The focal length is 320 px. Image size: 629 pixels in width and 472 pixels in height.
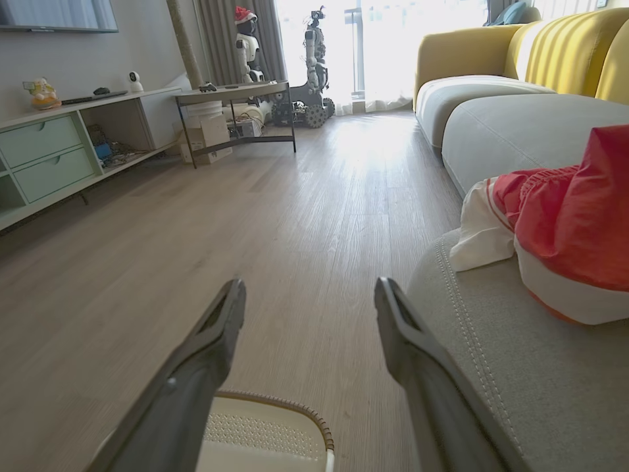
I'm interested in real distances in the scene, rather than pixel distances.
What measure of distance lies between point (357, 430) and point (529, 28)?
8.807ft

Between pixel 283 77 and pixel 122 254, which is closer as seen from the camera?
pixel 122 254

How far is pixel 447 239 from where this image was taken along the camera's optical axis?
18.90 inches

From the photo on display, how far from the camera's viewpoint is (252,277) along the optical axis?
41.24 inches

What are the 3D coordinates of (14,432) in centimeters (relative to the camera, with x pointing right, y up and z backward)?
(-61.9, -40.5, -63.9)

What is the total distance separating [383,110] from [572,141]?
3.28 meters

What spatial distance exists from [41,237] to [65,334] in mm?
956

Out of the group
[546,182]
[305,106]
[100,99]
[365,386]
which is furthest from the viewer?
[305,106]

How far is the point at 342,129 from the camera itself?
311.5 centimetres

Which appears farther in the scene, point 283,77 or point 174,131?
point 283,77

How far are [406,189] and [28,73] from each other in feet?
7.12

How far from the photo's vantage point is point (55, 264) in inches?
50.36

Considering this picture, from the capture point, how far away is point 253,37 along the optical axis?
332.0cm

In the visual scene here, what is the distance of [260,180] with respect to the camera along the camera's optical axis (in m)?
1.98

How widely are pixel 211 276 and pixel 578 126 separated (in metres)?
1.13

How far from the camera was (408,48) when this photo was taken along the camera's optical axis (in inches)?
140.68

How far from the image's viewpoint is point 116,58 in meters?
2.37

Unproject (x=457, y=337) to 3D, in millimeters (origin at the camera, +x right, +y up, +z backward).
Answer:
(144, -103, -335)

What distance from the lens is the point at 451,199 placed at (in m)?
1.43

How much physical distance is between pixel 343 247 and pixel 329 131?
2156mm

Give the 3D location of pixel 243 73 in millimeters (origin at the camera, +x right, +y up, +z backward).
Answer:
(-679, 1557, -3127)

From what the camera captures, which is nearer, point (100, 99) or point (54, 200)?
point (54, 200)

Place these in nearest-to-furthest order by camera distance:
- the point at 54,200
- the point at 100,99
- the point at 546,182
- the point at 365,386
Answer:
the point at 546,182 → the point at 365,386 → the point at 54,200 → the point at 100,99
